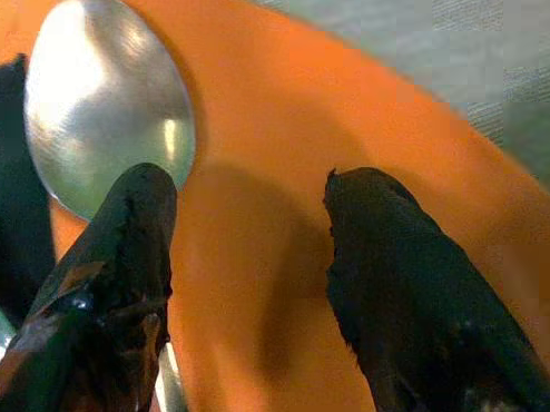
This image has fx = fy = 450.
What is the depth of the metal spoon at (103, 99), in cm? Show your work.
Actual span ≈ 4.3 cm
Edges: (26, 126), (179, 74)
Span in pixels = sqrt((179 - 26)^2 + (126 - 74)^2) = 162 px
Distance = focal length * actual span / span in pixels = 450 * 4.3 / 162 = 11.9 cm
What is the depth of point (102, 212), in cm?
8.0
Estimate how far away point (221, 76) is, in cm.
11.9
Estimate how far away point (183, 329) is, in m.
0.100
